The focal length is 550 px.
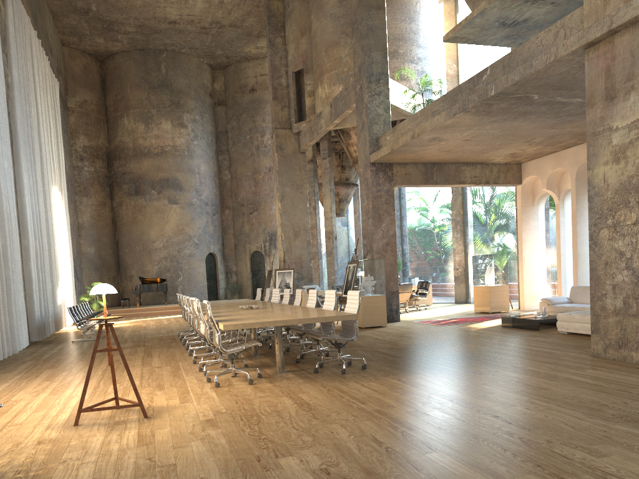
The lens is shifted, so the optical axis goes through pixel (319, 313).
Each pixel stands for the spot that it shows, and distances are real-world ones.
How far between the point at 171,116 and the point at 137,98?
1624 mm

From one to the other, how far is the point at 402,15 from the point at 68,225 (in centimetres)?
1295

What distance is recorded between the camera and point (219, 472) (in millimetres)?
3581

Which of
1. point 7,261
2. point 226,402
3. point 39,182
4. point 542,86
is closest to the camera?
point 226,402

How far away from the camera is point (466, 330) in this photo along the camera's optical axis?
428 inches

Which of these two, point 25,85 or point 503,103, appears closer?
point 503,103

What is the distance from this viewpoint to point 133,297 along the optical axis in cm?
2513

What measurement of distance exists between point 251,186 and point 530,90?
19356 mm

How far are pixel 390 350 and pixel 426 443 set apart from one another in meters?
4.80

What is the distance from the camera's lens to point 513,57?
8.25 metres

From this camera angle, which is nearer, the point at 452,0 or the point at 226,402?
the point at 226,402

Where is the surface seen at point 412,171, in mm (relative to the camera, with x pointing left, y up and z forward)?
(-2263, 3464, 13391)

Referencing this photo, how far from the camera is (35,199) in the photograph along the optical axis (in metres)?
13.7

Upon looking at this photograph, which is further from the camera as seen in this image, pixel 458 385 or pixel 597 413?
pixel 458 385

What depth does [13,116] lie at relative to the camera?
41.2ft

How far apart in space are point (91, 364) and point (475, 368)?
14.3ft

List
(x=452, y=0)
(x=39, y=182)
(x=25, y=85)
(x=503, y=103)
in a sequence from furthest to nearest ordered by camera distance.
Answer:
(x=452, y=0) → (x=39, y=182) → (x=25, y=85) → (x=503, y=103)

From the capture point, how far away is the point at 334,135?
2058 centimetres

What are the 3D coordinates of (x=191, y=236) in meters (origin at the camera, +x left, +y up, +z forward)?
(5.86, 3.55, 25.08)

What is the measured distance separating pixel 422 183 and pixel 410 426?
400 inches

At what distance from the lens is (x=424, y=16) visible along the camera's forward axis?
16.4 meters

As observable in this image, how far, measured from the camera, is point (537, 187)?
14.3m

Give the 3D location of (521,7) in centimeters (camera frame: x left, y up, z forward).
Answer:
(-388, 589, 1055)
